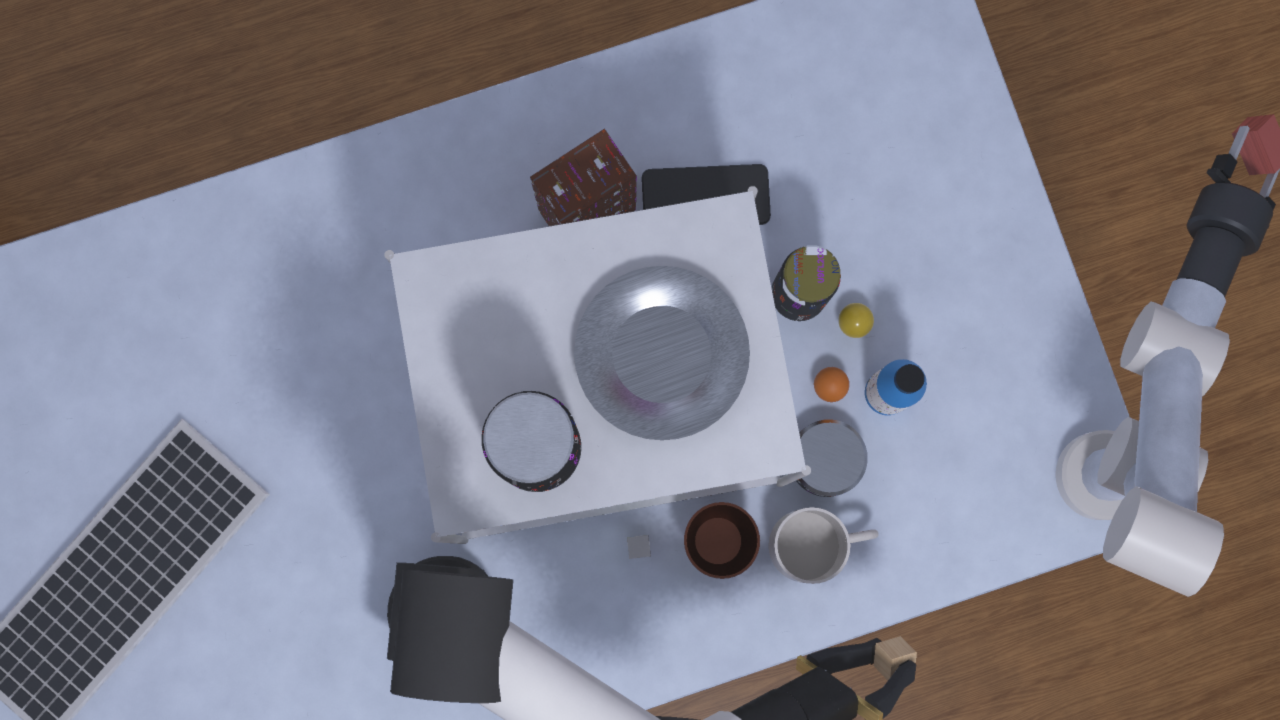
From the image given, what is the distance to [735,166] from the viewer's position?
6.181 feet

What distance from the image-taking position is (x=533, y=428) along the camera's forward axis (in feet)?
4.72

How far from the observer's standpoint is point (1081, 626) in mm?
2766

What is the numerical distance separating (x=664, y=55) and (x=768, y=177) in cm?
18.8

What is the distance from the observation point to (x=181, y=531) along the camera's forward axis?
5.978 feet

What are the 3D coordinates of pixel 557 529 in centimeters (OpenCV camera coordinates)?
(-9.2, 19.0, 184.2)

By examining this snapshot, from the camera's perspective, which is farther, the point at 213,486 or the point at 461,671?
the point at 213,486

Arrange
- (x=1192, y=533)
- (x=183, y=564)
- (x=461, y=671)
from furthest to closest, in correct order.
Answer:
1. (x=183, y=564)
2. (x=1192, y=533)
3. (x=461, y=671)

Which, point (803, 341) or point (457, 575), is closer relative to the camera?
point (457, 575)

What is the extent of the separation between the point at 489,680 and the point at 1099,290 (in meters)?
1.79

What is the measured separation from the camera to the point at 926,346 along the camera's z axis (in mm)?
1869

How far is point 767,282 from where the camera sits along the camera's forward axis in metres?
1.60

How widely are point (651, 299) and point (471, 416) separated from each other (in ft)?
0.68

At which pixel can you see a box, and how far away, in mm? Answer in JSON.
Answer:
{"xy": [586, 183], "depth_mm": 1712}

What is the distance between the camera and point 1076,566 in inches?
109.35

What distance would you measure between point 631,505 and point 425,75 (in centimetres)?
128.2

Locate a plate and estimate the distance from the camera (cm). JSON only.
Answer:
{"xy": [662, 353], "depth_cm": 158.6}

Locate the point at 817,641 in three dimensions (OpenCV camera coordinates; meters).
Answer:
(0.197, 0.313, 1.830)

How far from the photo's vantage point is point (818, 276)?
173.3 cm
